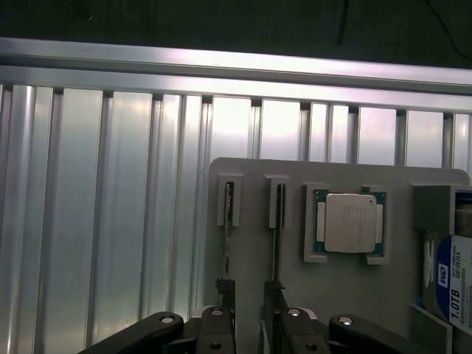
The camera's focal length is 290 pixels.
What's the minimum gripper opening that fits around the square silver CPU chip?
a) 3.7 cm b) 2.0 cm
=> a)
